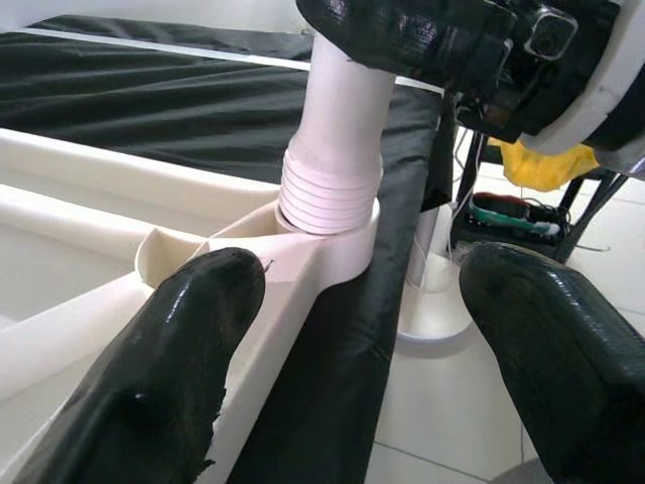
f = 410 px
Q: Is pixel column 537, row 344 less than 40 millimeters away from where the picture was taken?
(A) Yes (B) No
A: (B) No
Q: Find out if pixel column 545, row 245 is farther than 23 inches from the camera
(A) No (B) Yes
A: (B) Yes
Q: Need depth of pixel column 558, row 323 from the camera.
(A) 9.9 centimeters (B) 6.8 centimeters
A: (B) 6.8 centimeters
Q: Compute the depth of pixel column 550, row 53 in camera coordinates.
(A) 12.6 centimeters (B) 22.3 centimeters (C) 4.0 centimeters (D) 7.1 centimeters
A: (A) 12.6 centimeters
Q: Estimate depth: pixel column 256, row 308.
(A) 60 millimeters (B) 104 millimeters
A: (B) 104 millimeters
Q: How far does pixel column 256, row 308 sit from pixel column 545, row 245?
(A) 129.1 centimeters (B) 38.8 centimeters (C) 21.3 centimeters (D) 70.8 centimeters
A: (A) 129.1 centimeters
